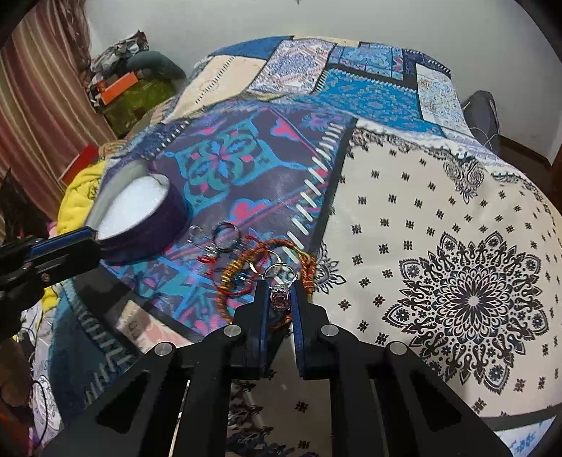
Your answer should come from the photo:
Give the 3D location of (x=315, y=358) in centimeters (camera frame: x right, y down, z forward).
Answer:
(1.2, 4.6, 6.8)

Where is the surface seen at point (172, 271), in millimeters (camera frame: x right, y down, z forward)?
(-81, 32, 149)

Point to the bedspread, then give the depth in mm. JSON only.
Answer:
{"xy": [427, 218], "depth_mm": 132}

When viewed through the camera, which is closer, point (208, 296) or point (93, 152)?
point (208, 296)

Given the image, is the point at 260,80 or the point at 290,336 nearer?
the point at 290,336

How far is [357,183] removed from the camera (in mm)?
154

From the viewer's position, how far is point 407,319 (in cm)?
9.6

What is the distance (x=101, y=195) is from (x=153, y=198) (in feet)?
0.234

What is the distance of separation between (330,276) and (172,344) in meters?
0.103

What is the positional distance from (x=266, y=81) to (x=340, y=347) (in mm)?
556

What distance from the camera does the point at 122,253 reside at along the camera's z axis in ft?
0.475

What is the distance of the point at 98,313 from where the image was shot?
124 mm

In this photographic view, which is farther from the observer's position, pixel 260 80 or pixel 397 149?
pixel 260 80

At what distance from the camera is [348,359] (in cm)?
6.2

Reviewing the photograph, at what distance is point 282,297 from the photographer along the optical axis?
0.119 meters

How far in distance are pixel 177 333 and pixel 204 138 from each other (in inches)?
7.39

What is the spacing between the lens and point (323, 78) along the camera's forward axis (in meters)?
0.417

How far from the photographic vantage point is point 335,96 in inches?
14.72

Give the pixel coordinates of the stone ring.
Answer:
(280, 296)
